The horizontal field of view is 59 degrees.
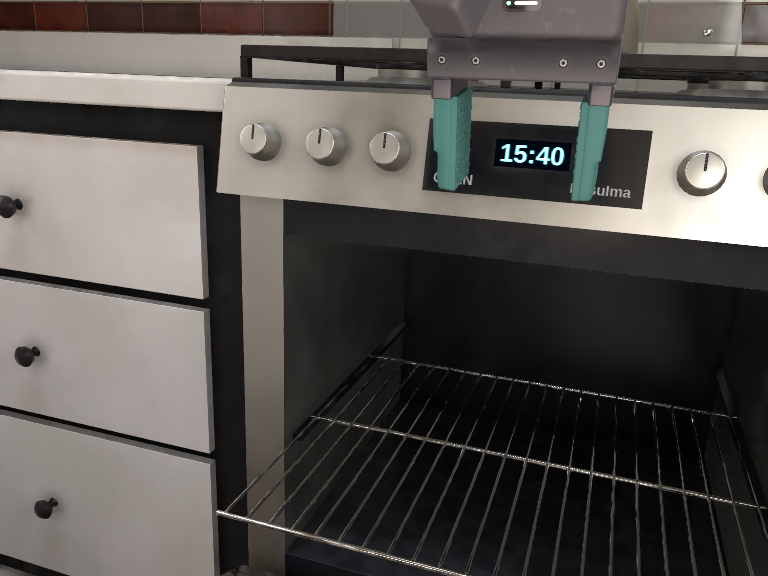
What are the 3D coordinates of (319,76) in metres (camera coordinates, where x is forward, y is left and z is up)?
(1.427, 0.135, 0.444)

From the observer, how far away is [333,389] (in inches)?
42.74

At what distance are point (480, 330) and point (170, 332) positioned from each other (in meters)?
0.633

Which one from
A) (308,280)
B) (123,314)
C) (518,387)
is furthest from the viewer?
(518,387)

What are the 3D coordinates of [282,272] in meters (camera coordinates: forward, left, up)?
(0.861, 0.129, 0.020)

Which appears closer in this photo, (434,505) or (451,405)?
(434,505)

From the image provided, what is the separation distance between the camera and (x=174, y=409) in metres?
1.039

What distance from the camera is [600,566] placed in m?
0.980

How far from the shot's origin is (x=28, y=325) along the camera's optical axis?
109.2 centimetres

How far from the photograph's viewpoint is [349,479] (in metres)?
1.169

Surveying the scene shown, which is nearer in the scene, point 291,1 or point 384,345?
point 384,345

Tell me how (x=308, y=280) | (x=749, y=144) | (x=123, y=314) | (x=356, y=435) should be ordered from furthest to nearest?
(x=356, y=435) > (x=123, y=314) > (x=308, y=280) > (x=749, y=144)

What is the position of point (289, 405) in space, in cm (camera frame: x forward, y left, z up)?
(93.2, 13.0, -16.1)

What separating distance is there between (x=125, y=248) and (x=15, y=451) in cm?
47.4

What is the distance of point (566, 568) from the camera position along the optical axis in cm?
97.3

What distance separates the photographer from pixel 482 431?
1.349 metres

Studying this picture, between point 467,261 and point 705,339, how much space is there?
458 millimetres

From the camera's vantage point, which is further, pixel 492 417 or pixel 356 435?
pixel 492 417

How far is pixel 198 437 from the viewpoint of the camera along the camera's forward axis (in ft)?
3.405

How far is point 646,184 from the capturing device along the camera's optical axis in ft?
2.139

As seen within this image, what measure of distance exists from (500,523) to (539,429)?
1.104 feet

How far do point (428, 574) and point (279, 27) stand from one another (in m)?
1.110

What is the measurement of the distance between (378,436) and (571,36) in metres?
1.074
